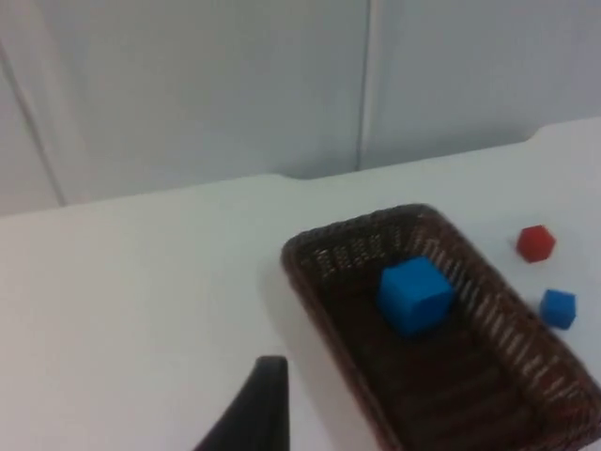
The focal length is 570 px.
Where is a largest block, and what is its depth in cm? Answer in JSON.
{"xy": [413, 294], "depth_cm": 54.6}
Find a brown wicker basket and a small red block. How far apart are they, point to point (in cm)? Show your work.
Brown wicker basket: at (357, 241), depth ~ 62.0 cm
Small red block: at (535, 241), depth ~ 65.6 cm
Difference in the image plane ~ 20.5 cm
Depth difference = 65.6 - 62.0 = 3.6 cm
Straight-line distance = sqrt(difference in the image plane**2 + depth difference**2) = sqrt(20.5**2 + 3.6**2) = 20.8 cm
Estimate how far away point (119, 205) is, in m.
0.733
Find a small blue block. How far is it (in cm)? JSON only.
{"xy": [559, 308], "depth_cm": 58.5}
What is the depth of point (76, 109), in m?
0.641
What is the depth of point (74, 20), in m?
0.568
